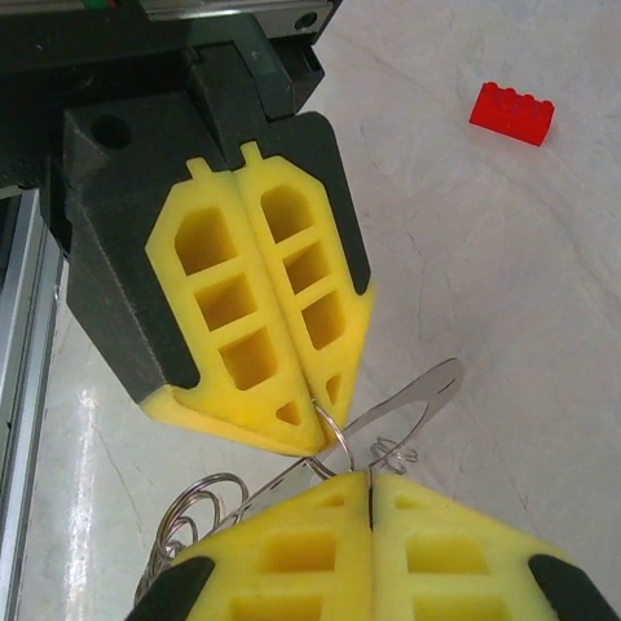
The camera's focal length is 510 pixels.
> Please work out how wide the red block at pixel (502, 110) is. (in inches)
1.3 in
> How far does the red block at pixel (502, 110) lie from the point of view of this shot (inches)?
16.4 in
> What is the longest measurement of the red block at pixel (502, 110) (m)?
0.062 m
